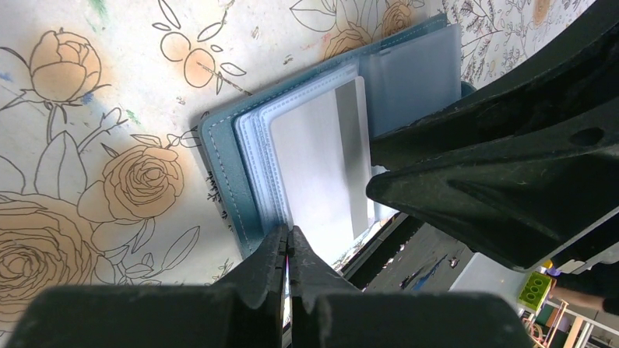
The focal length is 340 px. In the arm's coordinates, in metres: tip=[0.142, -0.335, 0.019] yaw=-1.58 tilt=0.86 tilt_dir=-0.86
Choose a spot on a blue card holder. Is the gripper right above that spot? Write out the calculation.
Blue card holder: at (219, 142)
Where the gripper would land: (272, 225)
Offset right in the picture ≈ -0.029 m
Offset up in the picture ≈ 0.045 m
Picture right, in the arm's axes = (cos(yaw), sin(yaw)) = (cos(-1.58), sin(-1.58)) = (-0.009, -1.000)
Picture up, in the arm's axes = (-sin(yaw), cos(yaw)) = (1.000, -0.009)
Move = offset right × picture right + offset up × picture up = -0.029 × (-0.009, -1.000) + 0.045 × (1.000, -0.009) = (0.045, 0.029) m
Goal = tip + move = (0.142, -0.335) + (0.045, 0.029) = (0.187, -0.306) m
Distance to move = √(0.045² + 0.029²) = 0.054 m
Lined up (within 0.02 m)? 0.054 ≥ 0.02, so no
